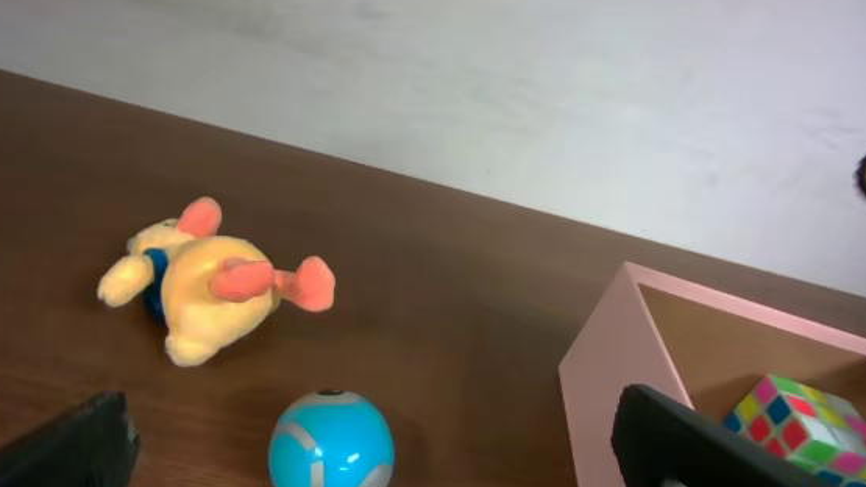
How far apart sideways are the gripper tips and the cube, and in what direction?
10.3 inches to the right, approximately.
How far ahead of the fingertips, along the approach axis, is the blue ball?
Close to 3.3 inches.
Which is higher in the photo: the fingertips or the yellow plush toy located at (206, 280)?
The yellow plush toy located at (206, 280) is higher in the photo.
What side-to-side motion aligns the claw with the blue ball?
About 0.8 inches to the left.
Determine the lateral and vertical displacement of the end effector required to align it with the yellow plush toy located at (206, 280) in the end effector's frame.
To line the gripper up with the yellow plush toy located at (206, 280) in its own frame, it should move 3.7 inches to the left and 2.8 inches down.
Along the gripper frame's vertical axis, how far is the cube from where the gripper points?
Roughly 6.6 inches down.
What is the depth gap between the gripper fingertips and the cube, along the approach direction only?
I'd say 6.3 inches.
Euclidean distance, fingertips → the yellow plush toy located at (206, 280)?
The fingertips are 8.0 inches from the yellow plush toy located at (206, 280).
